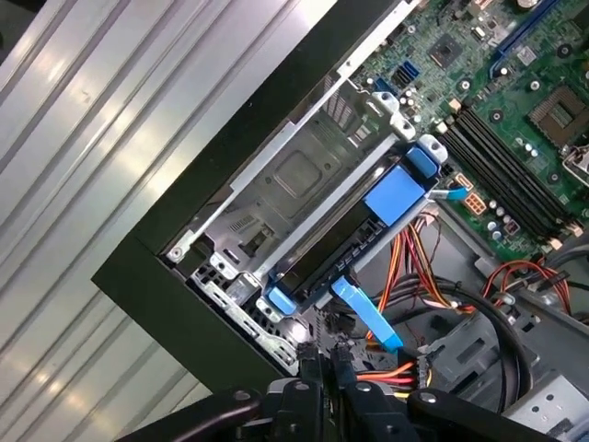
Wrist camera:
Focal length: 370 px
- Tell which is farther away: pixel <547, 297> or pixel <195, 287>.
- pixel <547, 297>
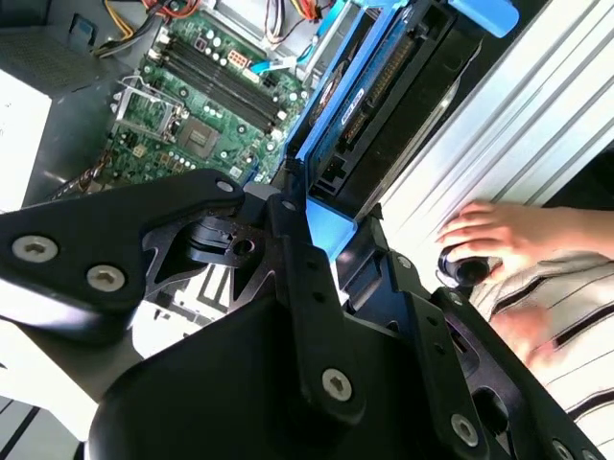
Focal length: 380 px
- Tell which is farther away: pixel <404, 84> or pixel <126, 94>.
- pixel <126, 94>
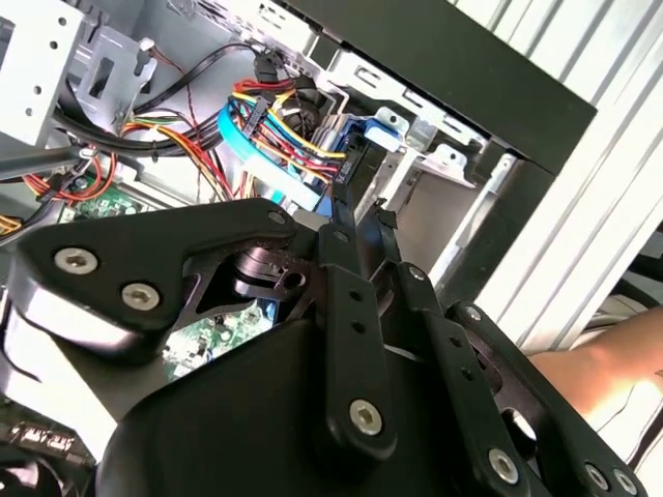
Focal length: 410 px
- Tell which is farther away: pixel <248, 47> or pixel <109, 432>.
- pixel <248, 47>
